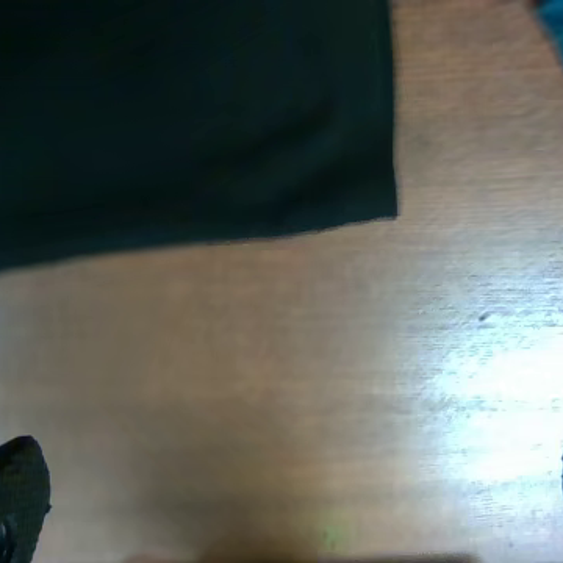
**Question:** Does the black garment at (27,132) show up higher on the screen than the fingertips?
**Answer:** Yes.

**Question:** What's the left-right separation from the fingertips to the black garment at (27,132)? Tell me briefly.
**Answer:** My estimate is 0.12 m to the left.

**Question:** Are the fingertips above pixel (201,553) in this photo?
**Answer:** Yes.

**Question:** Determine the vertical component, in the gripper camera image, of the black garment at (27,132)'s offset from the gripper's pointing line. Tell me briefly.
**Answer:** Offset is 0.04 m up.

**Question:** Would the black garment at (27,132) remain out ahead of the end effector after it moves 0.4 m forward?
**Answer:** No

